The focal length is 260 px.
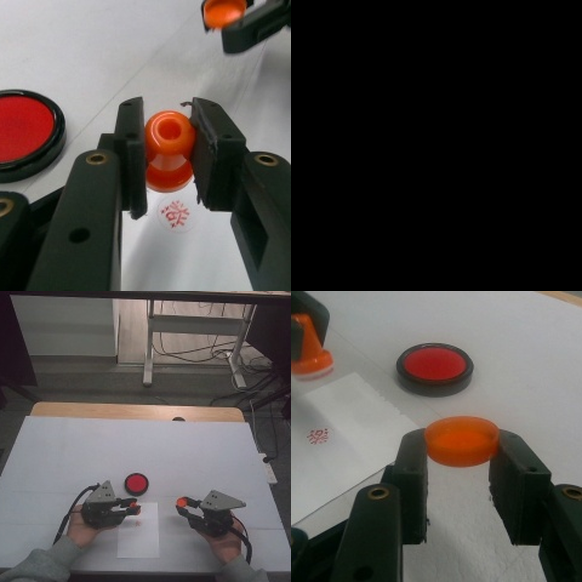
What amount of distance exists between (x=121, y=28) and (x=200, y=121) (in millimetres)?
230

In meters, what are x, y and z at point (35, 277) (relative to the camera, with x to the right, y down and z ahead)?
(-0.017, 0.021, 0.042)

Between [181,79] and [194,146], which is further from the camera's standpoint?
[181,79]

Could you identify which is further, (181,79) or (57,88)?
(181,79)

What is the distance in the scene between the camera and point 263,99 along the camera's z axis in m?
0.234

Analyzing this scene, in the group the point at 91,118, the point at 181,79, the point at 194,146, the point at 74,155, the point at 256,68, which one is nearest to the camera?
the point at 194,146

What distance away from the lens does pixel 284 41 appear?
31.4cm

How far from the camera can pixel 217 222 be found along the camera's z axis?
0.153 metres

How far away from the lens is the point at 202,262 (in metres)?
0.137

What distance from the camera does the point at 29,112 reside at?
0.567 ft

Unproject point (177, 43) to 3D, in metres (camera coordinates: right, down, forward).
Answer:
(0.034, -0.109, 0.278)

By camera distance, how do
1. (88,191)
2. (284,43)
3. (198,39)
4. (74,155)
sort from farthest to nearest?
1. (284,43)
2. (198,39)
3. (74,155)
4. (88,191)

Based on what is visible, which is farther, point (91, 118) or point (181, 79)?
point (181, 79)

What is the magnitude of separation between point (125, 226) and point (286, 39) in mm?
308

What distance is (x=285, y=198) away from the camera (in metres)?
0.058

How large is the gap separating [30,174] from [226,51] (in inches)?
5.78

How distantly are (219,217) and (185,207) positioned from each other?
21mm

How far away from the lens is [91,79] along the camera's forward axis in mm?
221

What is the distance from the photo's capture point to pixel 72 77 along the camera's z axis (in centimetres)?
22.0

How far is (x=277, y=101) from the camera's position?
0.236m

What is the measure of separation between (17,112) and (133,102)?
109mm

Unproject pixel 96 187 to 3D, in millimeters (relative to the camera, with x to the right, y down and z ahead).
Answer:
(-12, 10, 63)

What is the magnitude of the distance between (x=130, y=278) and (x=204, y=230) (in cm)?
4.8
